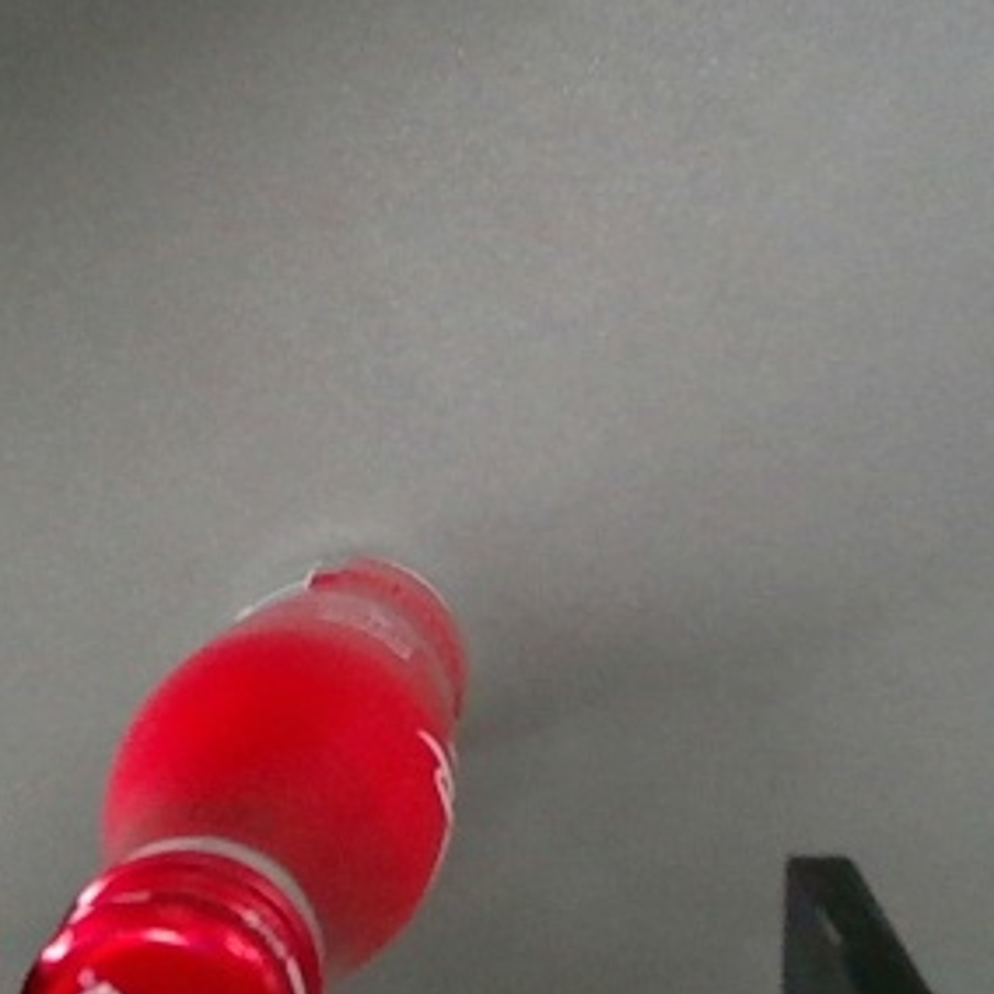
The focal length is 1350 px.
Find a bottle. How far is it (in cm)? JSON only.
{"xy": [281, 792], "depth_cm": 16.1}
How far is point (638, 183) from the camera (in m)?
0.303
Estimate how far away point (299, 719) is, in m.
0.176
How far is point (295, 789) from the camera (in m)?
0.163
